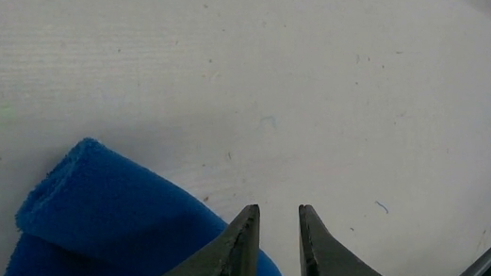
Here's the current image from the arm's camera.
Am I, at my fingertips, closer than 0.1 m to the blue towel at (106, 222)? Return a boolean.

True

